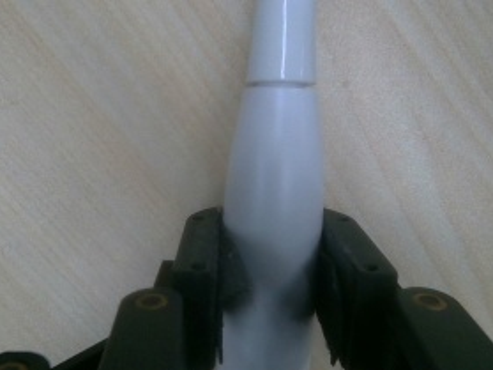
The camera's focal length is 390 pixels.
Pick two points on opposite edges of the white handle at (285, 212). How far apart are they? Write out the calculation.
Physical size ≈ 2.1 cm
Endpoints: (225, 210), (322, 214)
Apparent size = √((322 - 225)² + (214 - 210)²) = 97 px
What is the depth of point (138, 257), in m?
0.117
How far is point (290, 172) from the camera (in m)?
0.076
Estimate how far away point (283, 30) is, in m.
0.074
